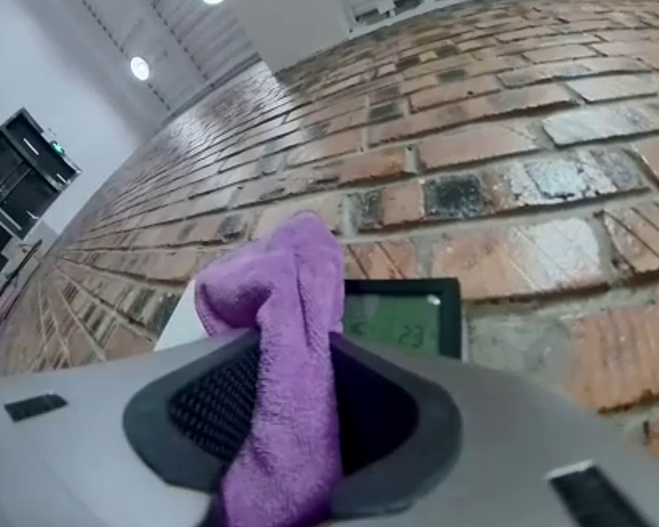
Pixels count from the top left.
Which sits in front relative to the camera, the panel @ (x=399, y=318) or the cloth @ (x=291, y=366)?
Options: the panel | the cloth
the cloth
Which sits in front relative to the camera, the surface at (x=219, y=340) or the surface at (x=378, y=85)?
Options: the surface at (x=219, y=340) | the surface at (x=378, y=85)
the surface at (x=219, y=340)
Which sits in front relative to the camera, the surface at (x=485, y=360) or the surface at (x=476, y=128)?
Options: the surface at (x=476, y=128) | the surface at (x=485, y=360)
the surface at (x=485, y=360)
Which sits in front relative to the camera, the surface at (x=409, y=270) or the surface at (x=243, y=366)?
Options: the surface at (x=409, y=270) | the surface at (x=243, y=366)
the surface at (x=243, y=366)
If I'm looking through this camera, how far away is the surface at (x=289, y=214)?
Options: 21 inches | 46 inches | 10 inches | 4 inches
10 inches
Using depth, how far is the surface at (x=289, y=214) from the surface at (x=409, y=270)?
Options: 12 inches | 25 inches | 6 inches
6 inches
